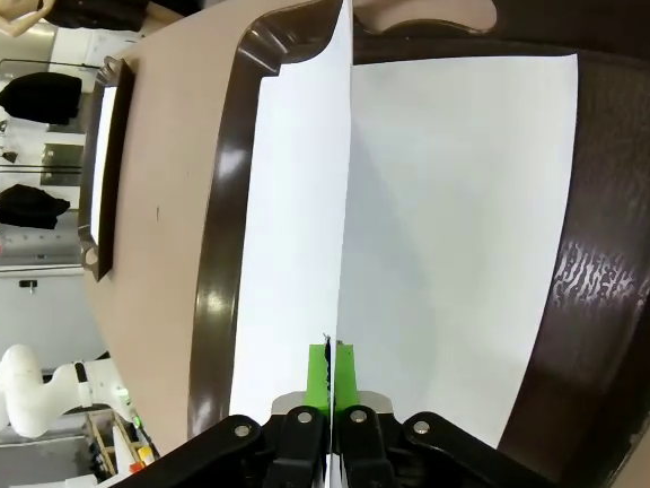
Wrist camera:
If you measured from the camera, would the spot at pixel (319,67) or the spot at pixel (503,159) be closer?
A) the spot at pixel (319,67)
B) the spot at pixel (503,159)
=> B
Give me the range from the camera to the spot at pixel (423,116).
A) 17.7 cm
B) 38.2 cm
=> A
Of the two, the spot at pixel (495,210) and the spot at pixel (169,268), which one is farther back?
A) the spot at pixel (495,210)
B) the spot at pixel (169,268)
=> B
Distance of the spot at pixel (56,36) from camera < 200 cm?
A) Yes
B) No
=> B
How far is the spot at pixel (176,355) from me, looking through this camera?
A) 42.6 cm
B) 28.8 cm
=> A
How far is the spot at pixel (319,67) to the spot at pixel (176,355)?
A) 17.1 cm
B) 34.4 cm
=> B
